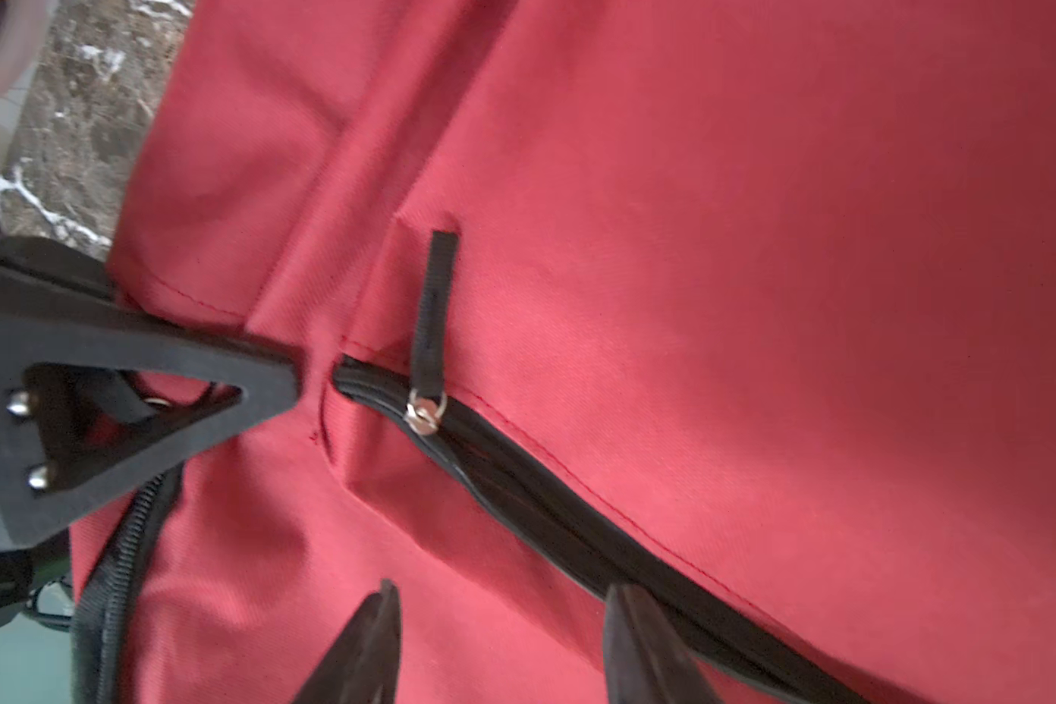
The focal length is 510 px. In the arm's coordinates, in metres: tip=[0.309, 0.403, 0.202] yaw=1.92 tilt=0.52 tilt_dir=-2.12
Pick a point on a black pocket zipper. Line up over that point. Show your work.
Black pocket zipper: at (564, 528)
Going straight down, the gripper lands at: (567, 508)
Error right in the picture: about 0.000 m
Error up in the picture: about -0.005 m
Picture right, in the arm's axes = (cos(yaw), sin(yaw)) = (cos(1.92), sin(1.92)) = (-0.342, 0.940)
Picture up, in the arm's axes = (-sin(yaw), cos(yaw)) = (-0.940, -0.342)
Move = error right * picture right + error up * picture up = 0.000 * (-0.342, 0.940) + (-0.005) * (-0.940, -0.342) = (0.005, 0.002) m
Goal = tip + move = (0.309, 0.403) + (0.005, 0.002) = (0.314, 0.405) m
Distance to move = sqrt(0.005^2 + 0.002^2) = 0.005 m
Lined up before moving (within 0.02 m)? 0.005 < 0.02, so yes
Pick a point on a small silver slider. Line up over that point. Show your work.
Small silver slider: at (424, 418)
Going straight down, the gripper lands at: (567, 508)
Error right in the picture: about -0.037 m
Error up in the picture: about 0.024 m
Picture right, in the arm's axes = (cos(yaw), sin(yaw)) = (cos(1.92), sin(1.92)) = (-0.342, 0.940)
Picture up, in the arm's axes = (-sin(yaw), cos(yaw)) = (-0.940, -0.342)
Move = error right * picture right + error up * picture up = -0.037 * (-0.342, 0.940) + 0.024 * (-0.940, -0.342) = (-0.010, -0.043) m
Goal = tip + move = (0.309, 0.403) + (-0.010, -0.043) = (0.299, 0.360) m
Distance to move = sqrt((-0.010)^2 + (-0.043)^2) = 0.044 m
Lined up before moving (within 0.02 m)? 0.044 >= 0.02, so no
